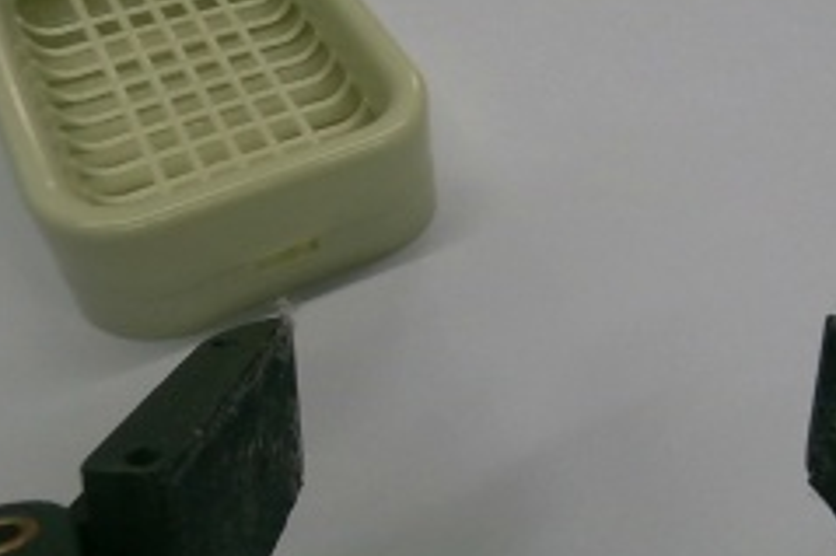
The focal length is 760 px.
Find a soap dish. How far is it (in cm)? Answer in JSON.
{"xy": [194, 106], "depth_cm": 18.5}
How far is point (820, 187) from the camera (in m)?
0.200
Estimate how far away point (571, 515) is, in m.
0.145
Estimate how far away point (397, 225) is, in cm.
17.5
